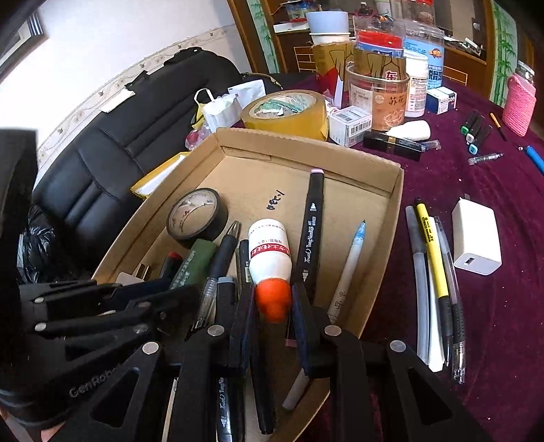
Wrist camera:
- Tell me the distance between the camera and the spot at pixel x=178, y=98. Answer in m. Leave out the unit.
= 0.920
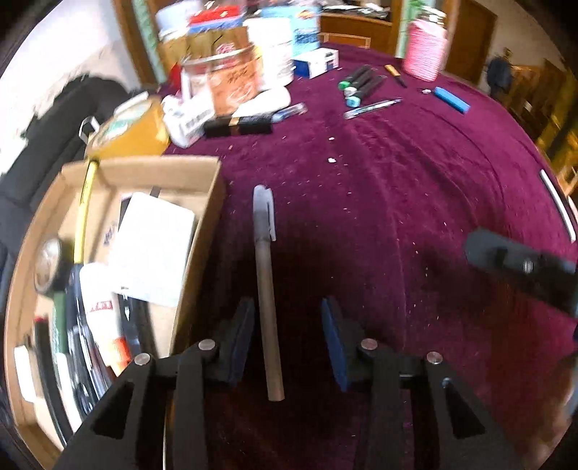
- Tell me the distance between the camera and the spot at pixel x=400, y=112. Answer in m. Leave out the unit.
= 0.228
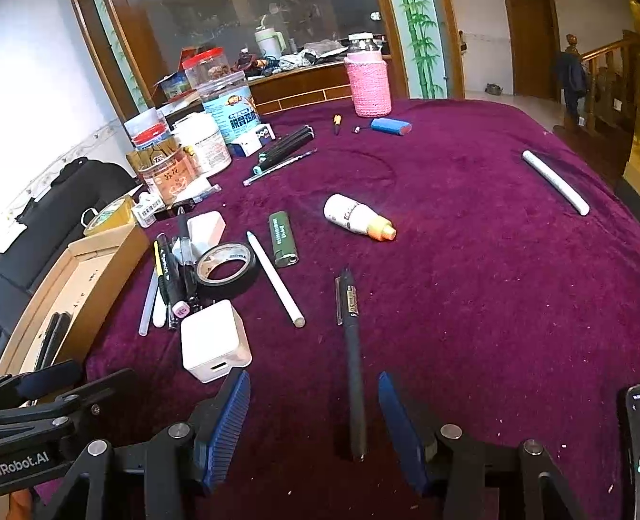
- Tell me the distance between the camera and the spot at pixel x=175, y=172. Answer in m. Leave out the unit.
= 0.414
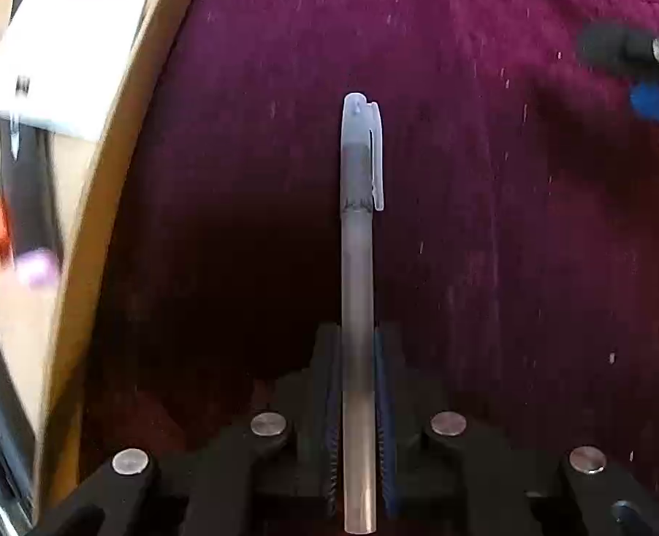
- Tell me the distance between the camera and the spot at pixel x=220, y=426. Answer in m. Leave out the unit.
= 0.123
